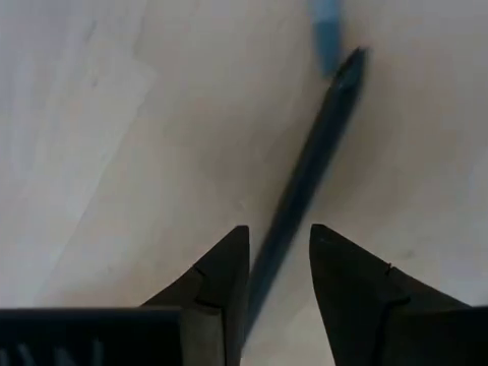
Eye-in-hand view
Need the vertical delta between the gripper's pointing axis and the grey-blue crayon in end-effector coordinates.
up: 66 mm

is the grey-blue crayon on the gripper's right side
yes

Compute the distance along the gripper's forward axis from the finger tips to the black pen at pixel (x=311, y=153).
23 mm

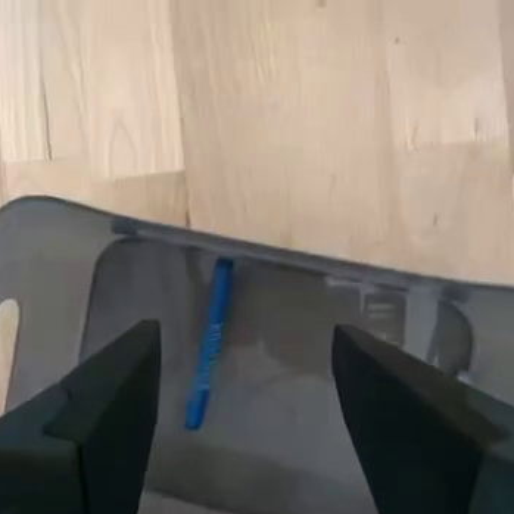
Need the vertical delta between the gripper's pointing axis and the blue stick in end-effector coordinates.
down: 65 mm

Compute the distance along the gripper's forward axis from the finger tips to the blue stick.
94 mm

